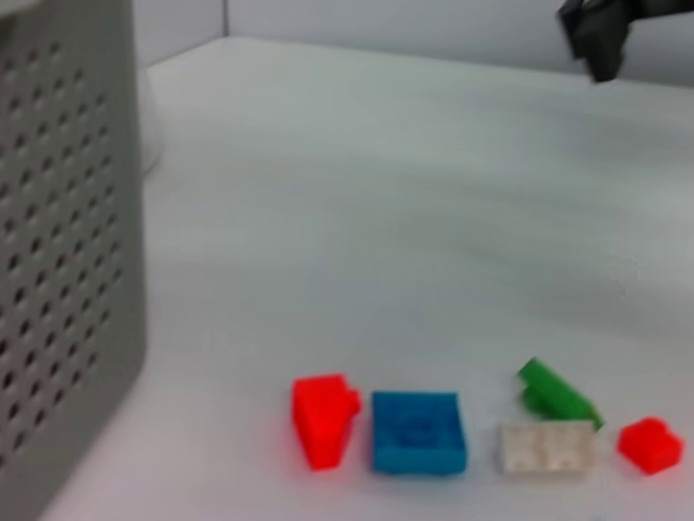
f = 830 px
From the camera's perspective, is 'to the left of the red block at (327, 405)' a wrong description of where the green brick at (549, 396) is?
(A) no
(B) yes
(B) yes
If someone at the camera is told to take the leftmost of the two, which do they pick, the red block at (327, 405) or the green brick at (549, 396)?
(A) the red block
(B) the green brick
(A) the red block
